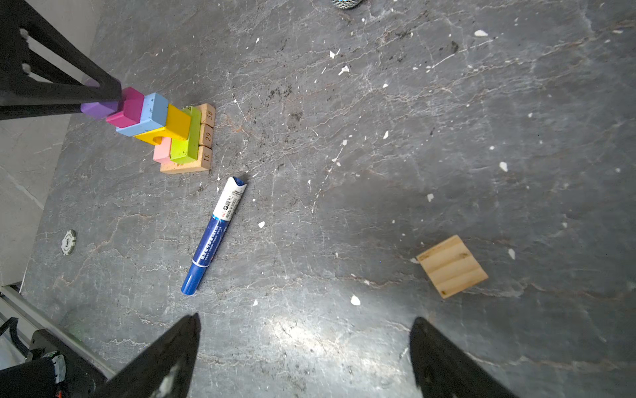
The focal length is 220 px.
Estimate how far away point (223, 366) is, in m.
0.220
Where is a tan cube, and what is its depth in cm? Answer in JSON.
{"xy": [450, 265], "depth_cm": 14.8}
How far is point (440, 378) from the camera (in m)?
0.078
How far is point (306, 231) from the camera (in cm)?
21.0
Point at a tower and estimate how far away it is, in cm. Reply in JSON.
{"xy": [165, 131], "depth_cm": 23.7}
